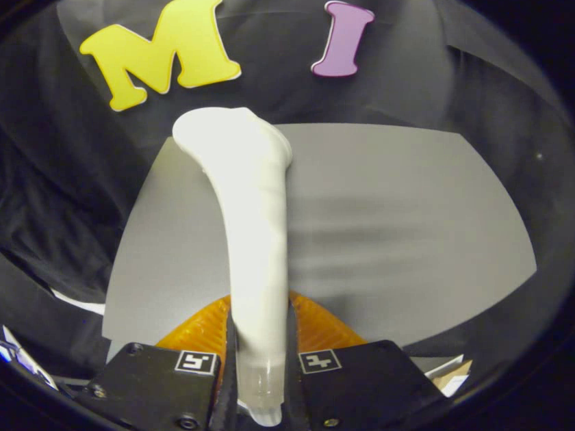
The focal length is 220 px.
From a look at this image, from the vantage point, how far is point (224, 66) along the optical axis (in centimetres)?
38.1

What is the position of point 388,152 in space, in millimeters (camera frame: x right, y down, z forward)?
(147, -102, 288)

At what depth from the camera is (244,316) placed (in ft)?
0.372

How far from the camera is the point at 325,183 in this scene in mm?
248

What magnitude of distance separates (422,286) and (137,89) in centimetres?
66.3

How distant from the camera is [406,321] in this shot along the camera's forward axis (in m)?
0.157

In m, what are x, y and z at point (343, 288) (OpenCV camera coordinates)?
(0.048, 0.070, 0.177)

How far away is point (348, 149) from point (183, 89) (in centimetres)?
41.6

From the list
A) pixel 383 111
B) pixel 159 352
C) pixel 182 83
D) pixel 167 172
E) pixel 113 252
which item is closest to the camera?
pixel 159 352

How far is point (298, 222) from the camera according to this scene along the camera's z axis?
217 millimetres

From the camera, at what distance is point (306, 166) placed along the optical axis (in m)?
0.265

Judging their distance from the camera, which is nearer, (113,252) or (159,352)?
(159,352)

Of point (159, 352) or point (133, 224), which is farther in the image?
point (133, 224)

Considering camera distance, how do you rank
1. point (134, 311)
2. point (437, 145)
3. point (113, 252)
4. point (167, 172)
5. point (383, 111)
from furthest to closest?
point (383, 111), point (437, 145), point (167, 172), point (113, 252), point (134, 311)

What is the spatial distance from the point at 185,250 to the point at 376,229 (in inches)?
7.33

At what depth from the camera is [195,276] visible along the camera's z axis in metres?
0.180

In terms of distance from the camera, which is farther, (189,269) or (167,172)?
(167,172)

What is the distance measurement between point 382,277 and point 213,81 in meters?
0.540

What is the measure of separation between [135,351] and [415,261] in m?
0.226

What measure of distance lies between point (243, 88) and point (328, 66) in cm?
24.1

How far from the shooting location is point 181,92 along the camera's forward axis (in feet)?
1.353

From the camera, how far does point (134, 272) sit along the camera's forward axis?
18.0 centimetres

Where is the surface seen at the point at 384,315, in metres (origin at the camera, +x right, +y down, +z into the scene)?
(0.085, 0.097, 0.162)
